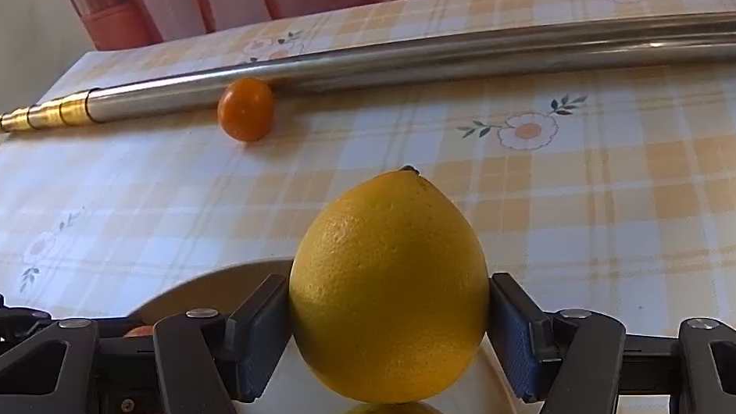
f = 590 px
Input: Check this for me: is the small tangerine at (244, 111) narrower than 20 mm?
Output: No
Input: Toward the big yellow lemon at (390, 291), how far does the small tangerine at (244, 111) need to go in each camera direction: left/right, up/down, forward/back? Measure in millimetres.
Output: 88 mm to the right, then 52 mm down, then 229 mm back
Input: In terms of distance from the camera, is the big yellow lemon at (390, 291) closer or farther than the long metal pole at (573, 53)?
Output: Closer
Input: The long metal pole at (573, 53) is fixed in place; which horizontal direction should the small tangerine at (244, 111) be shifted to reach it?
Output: Right
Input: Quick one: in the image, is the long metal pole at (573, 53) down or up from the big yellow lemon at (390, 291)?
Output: Up
